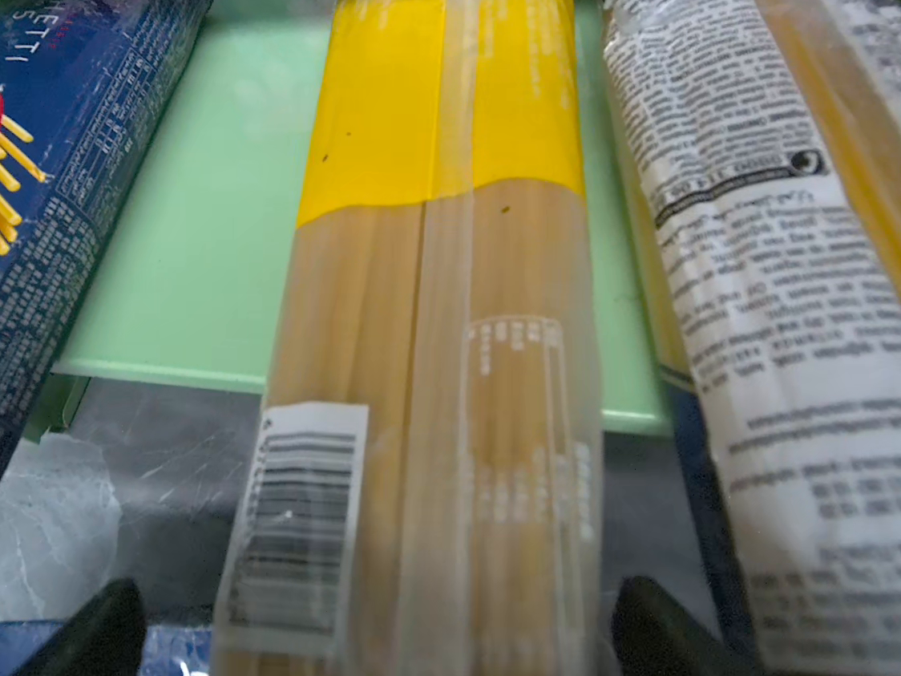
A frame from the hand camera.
[request] Which direction, left or right, would a camera pan that heads toward the white-labelled bag at (802,332)?
[reply] right
[request] If the white-labelled bag at (802,332) were shoved to the right across the picture, would it head toward the middle or the edge?
[reply] the edge
